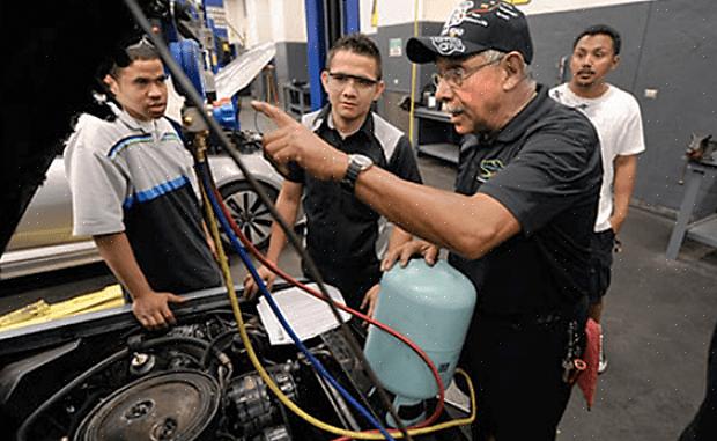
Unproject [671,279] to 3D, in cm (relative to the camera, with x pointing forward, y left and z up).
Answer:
(281, -228, -43)

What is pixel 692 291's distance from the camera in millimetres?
2664

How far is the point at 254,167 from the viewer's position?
3.11 meters

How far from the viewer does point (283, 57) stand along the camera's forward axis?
1030 centimetres

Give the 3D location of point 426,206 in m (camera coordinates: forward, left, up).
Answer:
(0.79, -0.14, 0.03)

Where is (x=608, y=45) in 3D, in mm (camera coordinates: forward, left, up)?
(1972, -1283, 895)

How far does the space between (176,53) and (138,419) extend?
0.82 meters

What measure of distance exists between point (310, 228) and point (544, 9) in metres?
4.40

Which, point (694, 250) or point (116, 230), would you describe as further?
point (694, 250)

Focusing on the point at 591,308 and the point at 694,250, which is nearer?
the point at 591,308

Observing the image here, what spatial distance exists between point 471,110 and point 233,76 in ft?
7.47

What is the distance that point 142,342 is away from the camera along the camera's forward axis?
0.94 m

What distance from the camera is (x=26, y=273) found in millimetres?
2453

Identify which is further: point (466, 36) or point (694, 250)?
point (694, 250)

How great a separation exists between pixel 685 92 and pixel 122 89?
14.3ft

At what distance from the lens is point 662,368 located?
80.2 inches

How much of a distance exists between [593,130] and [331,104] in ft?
3.09

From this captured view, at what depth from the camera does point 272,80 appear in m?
11.2

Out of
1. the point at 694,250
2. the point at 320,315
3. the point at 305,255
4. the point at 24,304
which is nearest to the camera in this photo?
the point at 305,255

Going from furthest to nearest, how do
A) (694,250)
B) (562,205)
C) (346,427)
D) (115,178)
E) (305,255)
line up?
(694,250)
(115,178)
(562,205)
(346,427)
(305,255)

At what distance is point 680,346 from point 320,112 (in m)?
2.37

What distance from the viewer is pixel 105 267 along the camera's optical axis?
3006mm

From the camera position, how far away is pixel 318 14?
2143 millimetres
